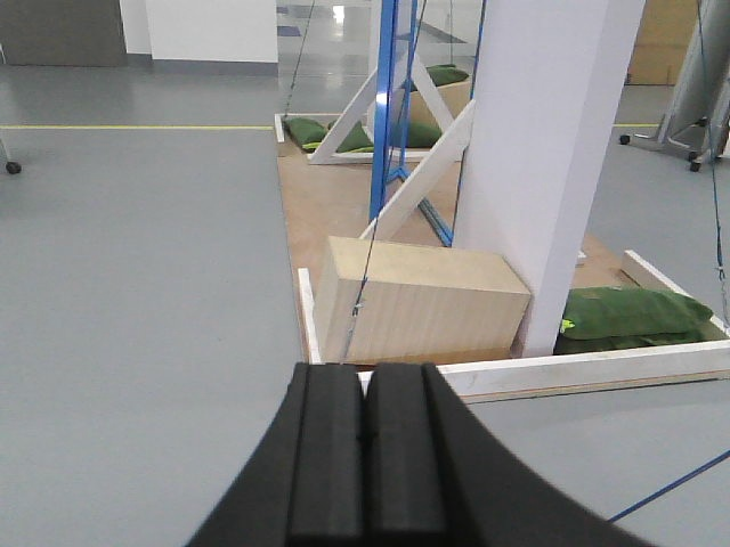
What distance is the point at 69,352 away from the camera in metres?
1.542

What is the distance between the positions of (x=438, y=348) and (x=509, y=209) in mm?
425

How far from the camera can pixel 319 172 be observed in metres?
2.795

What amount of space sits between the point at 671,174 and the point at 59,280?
300.4 cm

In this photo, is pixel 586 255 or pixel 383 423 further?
pixel 586 255

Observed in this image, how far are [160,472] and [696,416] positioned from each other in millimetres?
1294

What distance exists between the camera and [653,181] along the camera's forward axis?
9.851ft

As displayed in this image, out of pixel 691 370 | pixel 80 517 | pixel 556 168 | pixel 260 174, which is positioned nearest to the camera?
pixel 80 517

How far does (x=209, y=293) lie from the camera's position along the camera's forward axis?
1827mm

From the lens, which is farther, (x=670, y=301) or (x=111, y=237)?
(x=111, y=237)

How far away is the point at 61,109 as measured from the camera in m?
3.589

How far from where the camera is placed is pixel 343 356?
1.387 m

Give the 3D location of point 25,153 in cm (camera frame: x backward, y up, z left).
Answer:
(-286.6, 51.7, 170.2)

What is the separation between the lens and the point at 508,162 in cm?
152.4

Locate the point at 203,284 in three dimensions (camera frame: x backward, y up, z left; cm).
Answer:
(-187.3, -9.5, 53.1)

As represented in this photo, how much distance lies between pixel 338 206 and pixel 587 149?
1.356 metres

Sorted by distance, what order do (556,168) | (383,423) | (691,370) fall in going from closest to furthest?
(383,423)
(556,168)
(691,370)

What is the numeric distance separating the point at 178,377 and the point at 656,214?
2.233 m

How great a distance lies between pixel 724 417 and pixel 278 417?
167.0cm

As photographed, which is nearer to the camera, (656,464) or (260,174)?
(656,464)

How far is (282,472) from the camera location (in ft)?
0.315

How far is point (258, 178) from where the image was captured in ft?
8.943

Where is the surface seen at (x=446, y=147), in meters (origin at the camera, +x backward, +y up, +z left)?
(-1.799, 0.345, -0.263)
